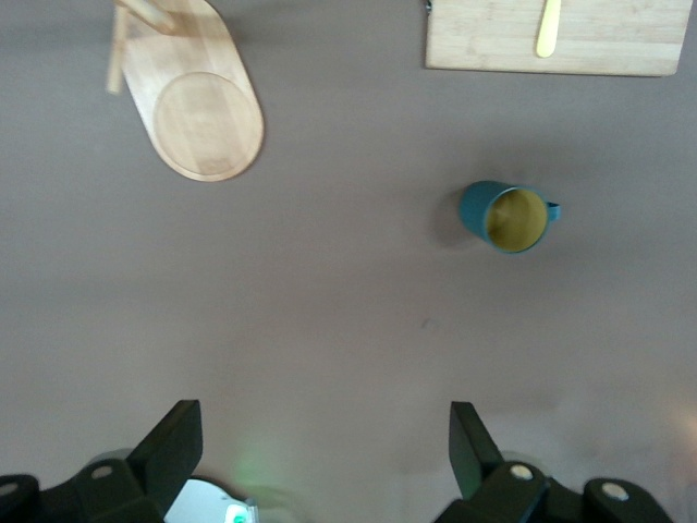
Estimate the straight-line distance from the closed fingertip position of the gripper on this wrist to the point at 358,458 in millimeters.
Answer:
597

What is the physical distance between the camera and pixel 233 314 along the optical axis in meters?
0.605

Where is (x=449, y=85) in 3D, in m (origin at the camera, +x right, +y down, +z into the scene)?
(0.125, -0.231, 0.539)

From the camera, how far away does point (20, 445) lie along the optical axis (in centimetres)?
63.8

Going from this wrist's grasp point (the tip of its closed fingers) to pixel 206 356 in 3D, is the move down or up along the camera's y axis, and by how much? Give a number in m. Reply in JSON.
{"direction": "down", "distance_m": 0.071}

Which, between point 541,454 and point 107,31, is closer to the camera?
point 107,31

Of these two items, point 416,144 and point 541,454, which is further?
point 541,454

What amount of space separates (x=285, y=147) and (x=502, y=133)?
28.9cm

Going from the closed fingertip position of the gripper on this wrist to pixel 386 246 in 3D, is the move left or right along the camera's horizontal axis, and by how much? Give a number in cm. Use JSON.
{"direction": "right", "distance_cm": 5.8}

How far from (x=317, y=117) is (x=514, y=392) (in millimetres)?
528

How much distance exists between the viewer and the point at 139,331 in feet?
1.969

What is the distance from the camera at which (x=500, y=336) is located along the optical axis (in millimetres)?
656

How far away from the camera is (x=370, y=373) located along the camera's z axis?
0.654m

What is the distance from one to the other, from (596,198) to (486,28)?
0.937 feet

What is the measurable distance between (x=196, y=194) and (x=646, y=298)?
69.2cm

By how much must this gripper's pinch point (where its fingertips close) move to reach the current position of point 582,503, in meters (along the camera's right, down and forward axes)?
(0.065, -0.006, -0.066)

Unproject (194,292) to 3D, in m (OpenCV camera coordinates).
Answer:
(-0.220, 0.037, 0.589)

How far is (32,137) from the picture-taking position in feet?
1.678

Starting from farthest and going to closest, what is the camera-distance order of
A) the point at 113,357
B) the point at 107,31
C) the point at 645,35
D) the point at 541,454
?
the point at 541,454, the point at 113,357, the point at 645,35, the point at 107,31

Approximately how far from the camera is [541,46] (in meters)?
0.515

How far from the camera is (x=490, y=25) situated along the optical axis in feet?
1.663

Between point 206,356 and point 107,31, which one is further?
point 206,356

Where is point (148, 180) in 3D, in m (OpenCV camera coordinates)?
(-0.261, -0.110, 0.539)

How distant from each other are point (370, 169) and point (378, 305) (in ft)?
0.644

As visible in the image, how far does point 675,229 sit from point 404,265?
0.417m

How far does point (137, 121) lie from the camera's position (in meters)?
0.517

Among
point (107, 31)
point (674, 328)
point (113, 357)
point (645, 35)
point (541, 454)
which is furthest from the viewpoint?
point (541, 454)
